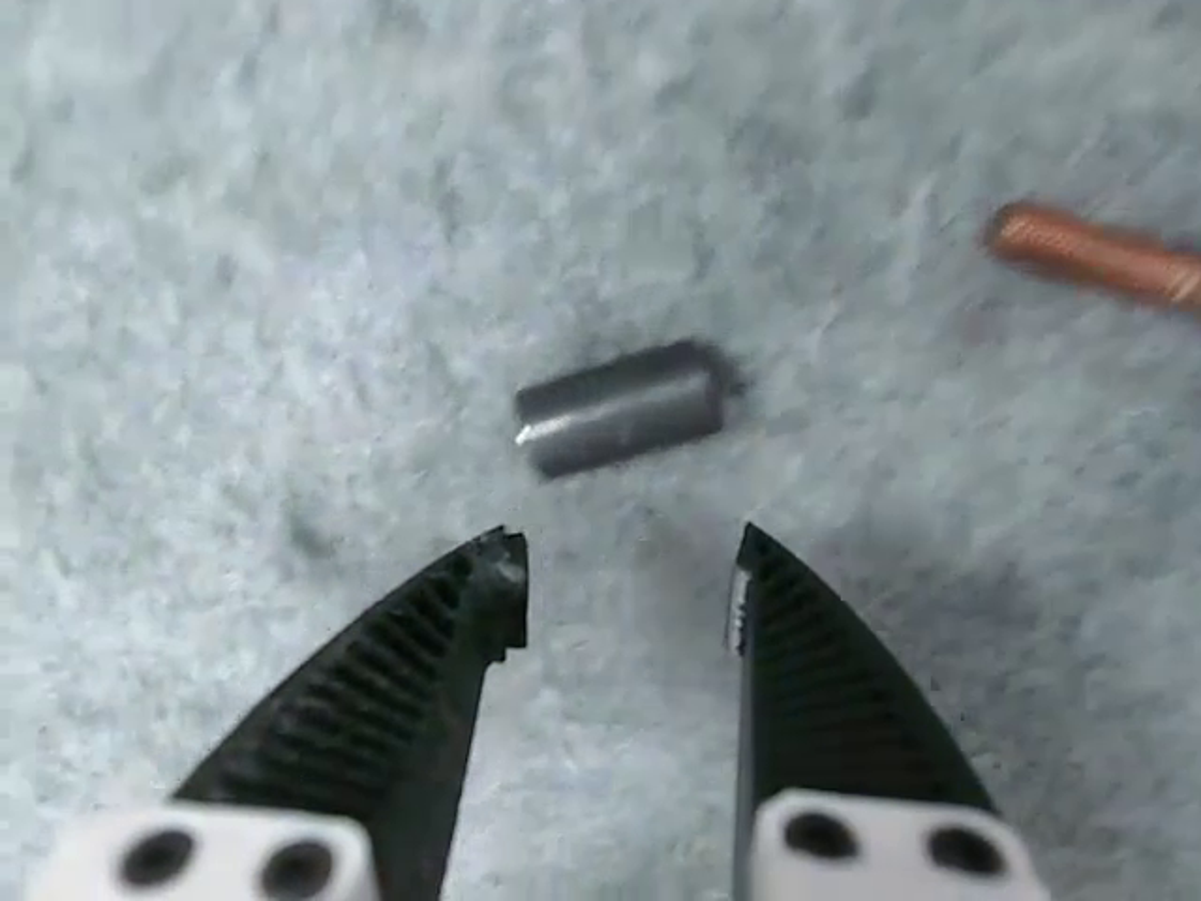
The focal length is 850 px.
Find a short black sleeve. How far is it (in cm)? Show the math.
Position in the image: (620, 406)
Edges: (514, 439), (739, 374)
Size in the image = √((739 - 514)² + (439 - 374)²) = 234 px
Physical size ≈ 4.4 cm
Depth = focal length · physical size / size in the image = 850 · 4.4 / 234 = 16.0 cm
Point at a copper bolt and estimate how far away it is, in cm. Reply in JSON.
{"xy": [1098, 254], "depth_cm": 13.8}
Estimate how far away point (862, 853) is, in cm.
7.3
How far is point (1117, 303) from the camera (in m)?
0.144
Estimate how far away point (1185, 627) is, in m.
0.171
